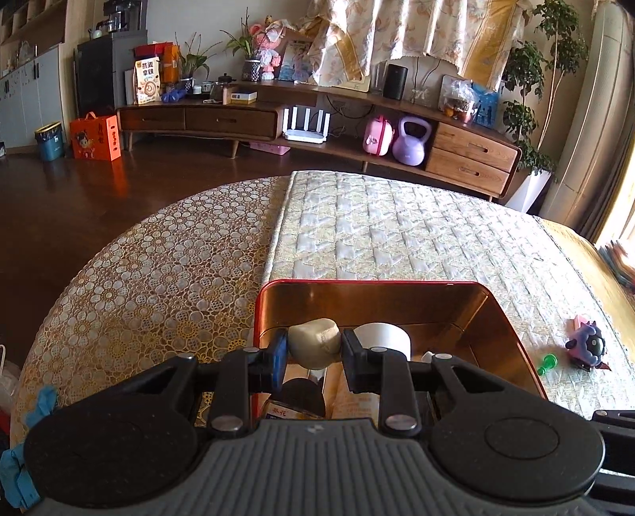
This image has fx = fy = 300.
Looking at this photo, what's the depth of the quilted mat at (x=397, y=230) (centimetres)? Looks like 37.5 centimeters.
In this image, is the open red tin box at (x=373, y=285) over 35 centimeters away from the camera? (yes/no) no
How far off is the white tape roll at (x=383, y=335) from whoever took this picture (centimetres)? 17.9 centimeters.
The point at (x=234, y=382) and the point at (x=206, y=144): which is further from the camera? The point at (x=206, y=144).
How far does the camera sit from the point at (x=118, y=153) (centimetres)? Around 159.5 centimeters.
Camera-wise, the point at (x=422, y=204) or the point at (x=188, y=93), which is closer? That's the point at (x=422, y=204).
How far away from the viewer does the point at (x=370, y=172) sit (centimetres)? Maybe 168.4 centimeters.
